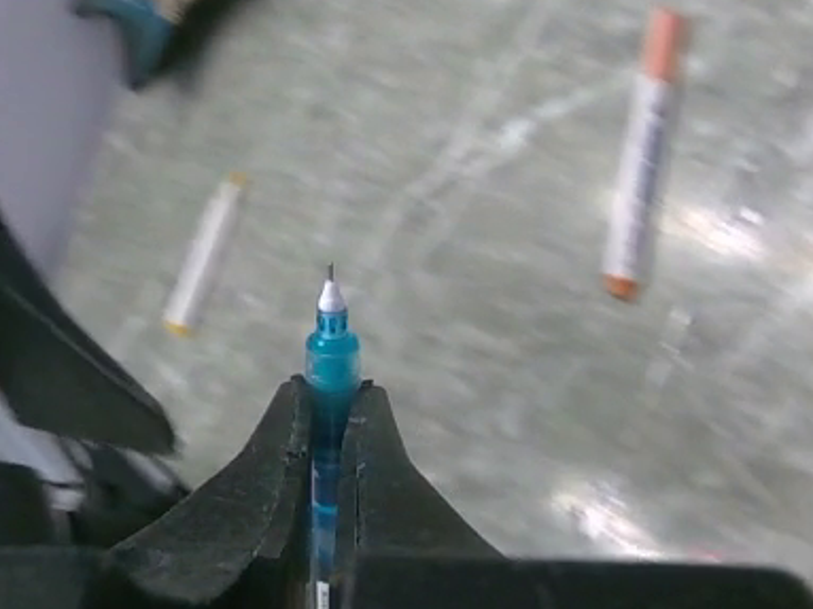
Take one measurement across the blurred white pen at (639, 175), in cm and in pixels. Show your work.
Physical size: about 12.5 cm
Edges: (618, 297), (668, 10)
Apparent size = sqrt((668 - 618)^2 + (297 - 10)^2) = 291 px
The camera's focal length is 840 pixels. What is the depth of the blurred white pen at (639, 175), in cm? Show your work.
Distance from the camera = focal length * physical size / apparent size = 840 * 12.5 / 291 = 36.1 cm
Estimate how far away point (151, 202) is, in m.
0.614
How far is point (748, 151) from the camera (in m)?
0.328
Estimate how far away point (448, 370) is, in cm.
40.7
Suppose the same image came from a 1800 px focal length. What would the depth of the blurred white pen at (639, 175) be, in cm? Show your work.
Distance from the camera = focal length * physical size / apparent size = 1800 * 12.5 / 291 = 77.3 cm
